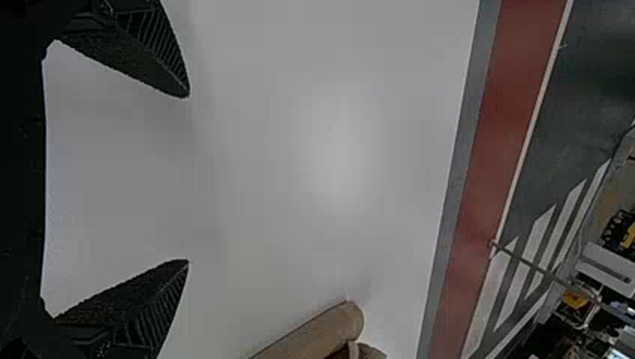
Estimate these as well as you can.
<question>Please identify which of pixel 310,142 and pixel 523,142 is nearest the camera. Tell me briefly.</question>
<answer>Pixel 310,142 and pixel 523,142 differ in depth, and the closer of them is pixel 310,142.</answer>
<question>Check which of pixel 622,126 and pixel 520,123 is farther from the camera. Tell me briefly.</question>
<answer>Ranking pixel 622,126 and pixel 520,123 by depth, the farther comes out as pixel 622,126.</answer>
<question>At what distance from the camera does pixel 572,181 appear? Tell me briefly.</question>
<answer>Seen from the camera, pixel 572,181 lies at a depth of 13.6 ft.</answer>
